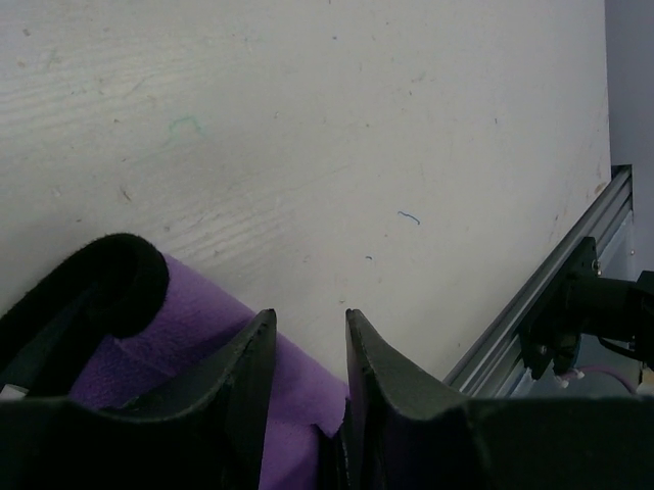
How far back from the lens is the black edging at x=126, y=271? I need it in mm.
Maybe 137 millimetres.
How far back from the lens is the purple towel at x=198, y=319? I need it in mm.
Maybe 137 millimetres.
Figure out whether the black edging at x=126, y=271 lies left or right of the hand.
left
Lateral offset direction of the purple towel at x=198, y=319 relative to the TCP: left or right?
That's left.
